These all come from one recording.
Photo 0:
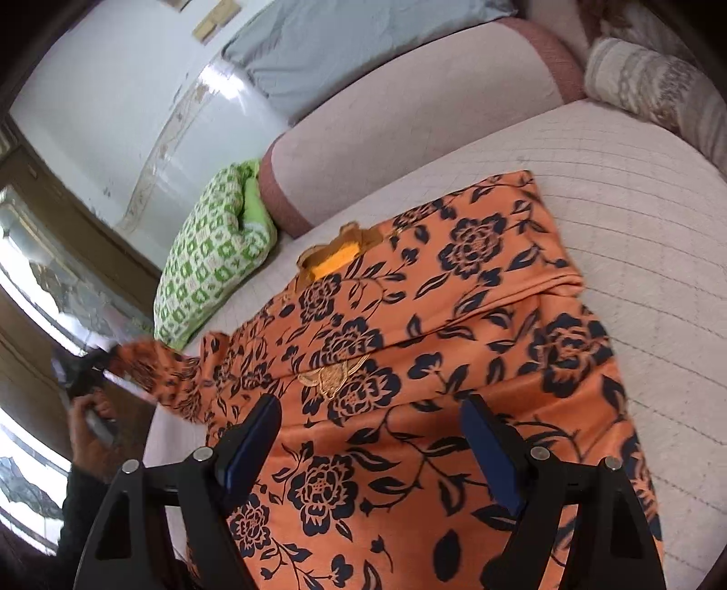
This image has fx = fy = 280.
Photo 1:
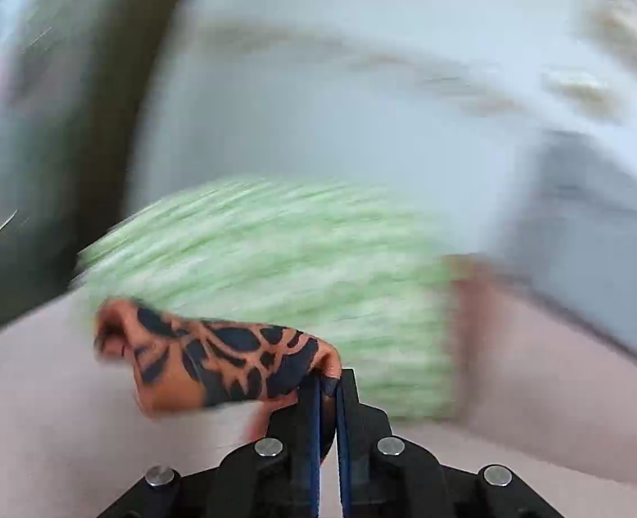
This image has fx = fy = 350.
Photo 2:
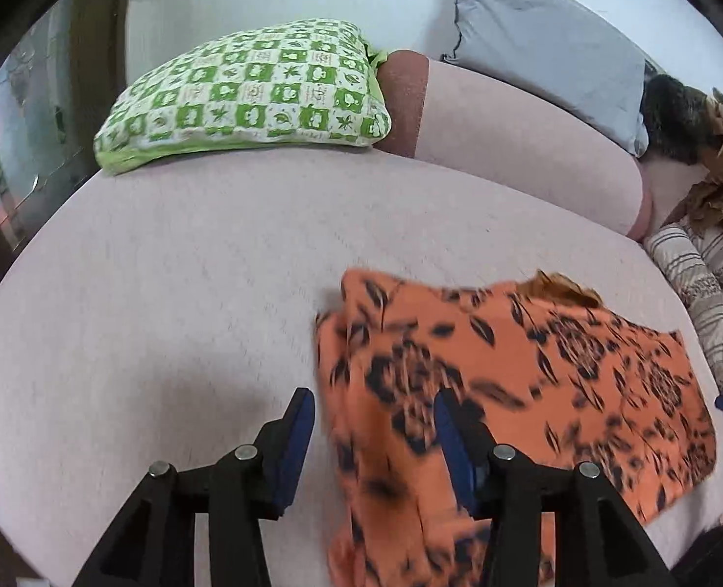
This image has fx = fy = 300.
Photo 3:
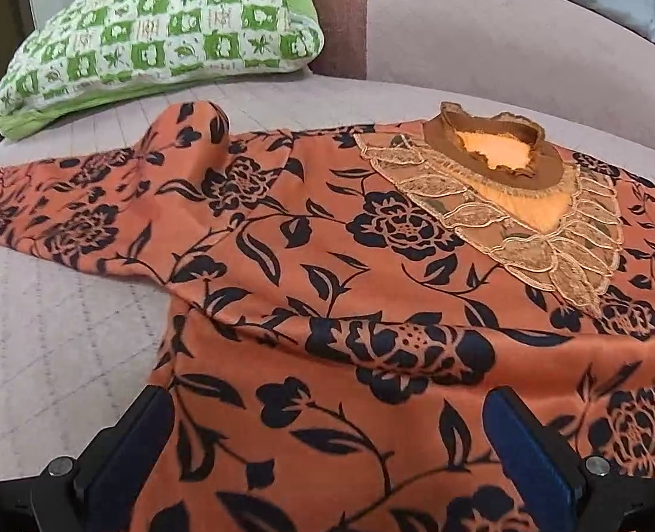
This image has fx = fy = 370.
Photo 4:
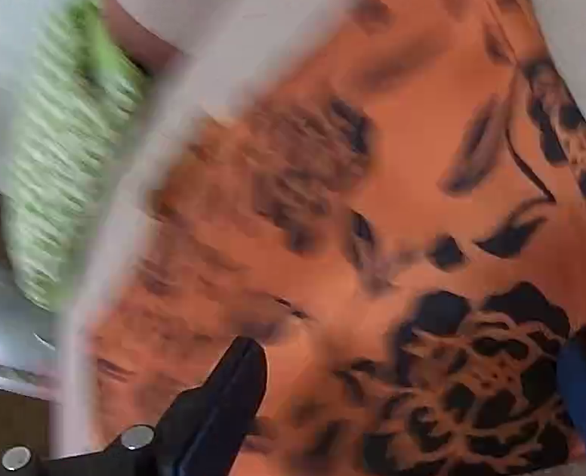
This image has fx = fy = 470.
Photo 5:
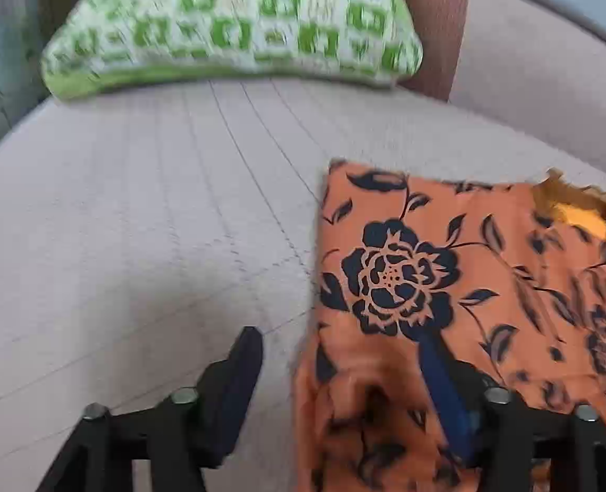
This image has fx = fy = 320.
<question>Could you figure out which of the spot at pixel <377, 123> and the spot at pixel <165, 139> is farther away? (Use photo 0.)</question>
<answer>The spot at pixel <165, 139></answer>
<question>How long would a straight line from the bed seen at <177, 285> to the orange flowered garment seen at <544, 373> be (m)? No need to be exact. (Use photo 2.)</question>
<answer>0.32 metres</answer>
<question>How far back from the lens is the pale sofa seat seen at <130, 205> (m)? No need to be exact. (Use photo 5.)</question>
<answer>0.21 metres</answer>
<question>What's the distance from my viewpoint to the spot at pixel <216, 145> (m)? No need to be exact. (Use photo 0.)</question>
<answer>0.73 metres</answer>
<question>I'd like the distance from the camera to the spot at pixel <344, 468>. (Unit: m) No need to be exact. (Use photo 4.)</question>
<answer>0.14 metres</answer>
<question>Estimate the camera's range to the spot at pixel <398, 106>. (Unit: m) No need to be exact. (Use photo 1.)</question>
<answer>0.77 metres</answer>
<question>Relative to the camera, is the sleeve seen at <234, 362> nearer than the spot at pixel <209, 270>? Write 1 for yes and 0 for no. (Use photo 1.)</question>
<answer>1</answer>
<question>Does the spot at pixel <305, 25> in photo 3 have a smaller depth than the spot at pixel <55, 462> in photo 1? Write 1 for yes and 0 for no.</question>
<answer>0</answer>
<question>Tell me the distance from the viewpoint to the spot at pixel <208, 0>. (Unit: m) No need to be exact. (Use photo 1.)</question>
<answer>0.80 metres</answer>
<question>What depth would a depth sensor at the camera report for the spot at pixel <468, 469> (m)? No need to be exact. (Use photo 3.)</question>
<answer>0.13 metres</answer>
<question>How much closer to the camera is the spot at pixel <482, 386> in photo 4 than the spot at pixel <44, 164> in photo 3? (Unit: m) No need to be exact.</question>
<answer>0.19 metres</answer>
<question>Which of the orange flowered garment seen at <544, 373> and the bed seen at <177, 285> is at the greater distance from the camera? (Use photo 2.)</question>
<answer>The bed</answer>
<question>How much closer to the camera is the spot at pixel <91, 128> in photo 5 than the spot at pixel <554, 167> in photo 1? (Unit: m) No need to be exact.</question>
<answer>0.32 metres</answer>
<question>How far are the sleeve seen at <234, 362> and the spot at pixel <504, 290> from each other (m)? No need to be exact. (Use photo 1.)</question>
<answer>0.61 metres</answer>
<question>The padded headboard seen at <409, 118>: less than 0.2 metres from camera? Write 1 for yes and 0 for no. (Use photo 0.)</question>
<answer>0</answer>
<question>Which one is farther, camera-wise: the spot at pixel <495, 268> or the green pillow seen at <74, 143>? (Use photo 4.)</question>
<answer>The green pillow seen at <74, 143></answer>
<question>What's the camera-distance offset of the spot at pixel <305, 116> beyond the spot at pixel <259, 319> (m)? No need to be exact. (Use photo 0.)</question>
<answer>0.10 metres</answer>
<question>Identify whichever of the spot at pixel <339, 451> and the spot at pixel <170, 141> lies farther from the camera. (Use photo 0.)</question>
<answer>The spot at pixel <170, 141></answer>
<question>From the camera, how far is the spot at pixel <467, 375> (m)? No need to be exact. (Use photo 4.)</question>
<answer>0.12 metres</answer>
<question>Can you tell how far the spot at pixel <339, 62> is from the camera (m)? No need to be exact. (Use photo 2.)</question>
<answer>0.38 metres</answer>
